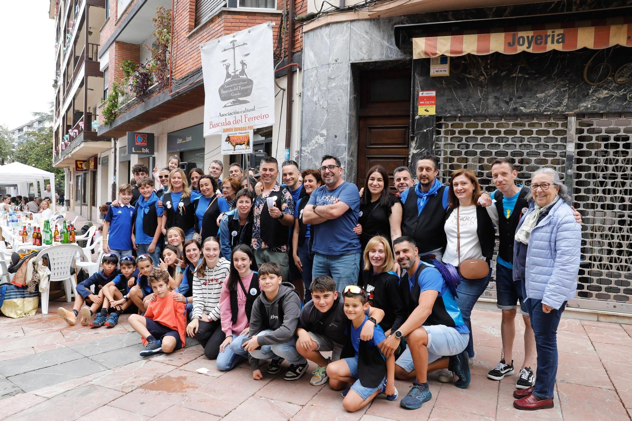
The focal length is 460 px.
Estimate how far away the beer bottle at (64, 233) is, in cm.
727.0
